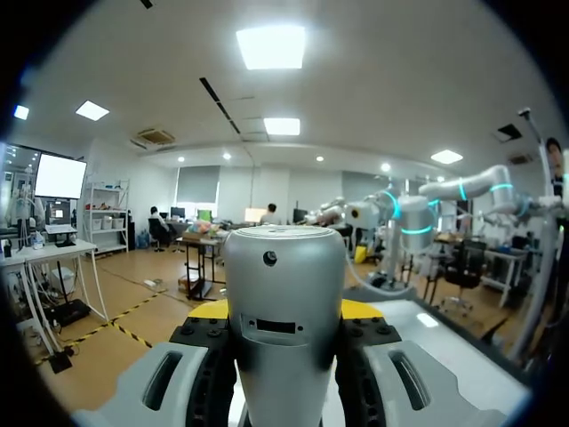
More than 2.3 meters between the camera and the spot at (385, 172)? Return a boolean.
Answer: true
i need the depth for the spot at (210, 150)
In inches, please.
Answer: Roughly 155.4 inches from the viewpoint.
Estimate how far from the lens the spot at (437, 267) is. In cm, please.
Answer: Roughly 191.9 centimeters from the viewpoint.
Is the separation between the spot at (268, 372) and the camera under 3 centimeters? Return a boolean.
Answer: false
